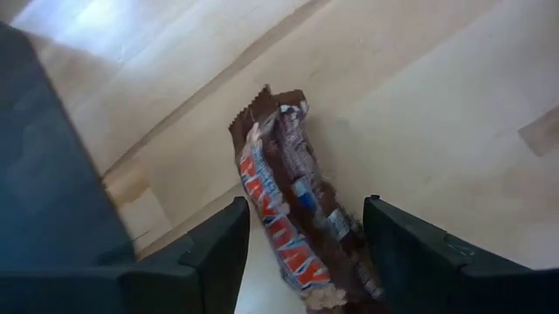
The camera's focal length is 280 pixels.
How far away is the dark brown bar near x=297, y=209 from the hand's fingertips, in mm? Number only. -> 10
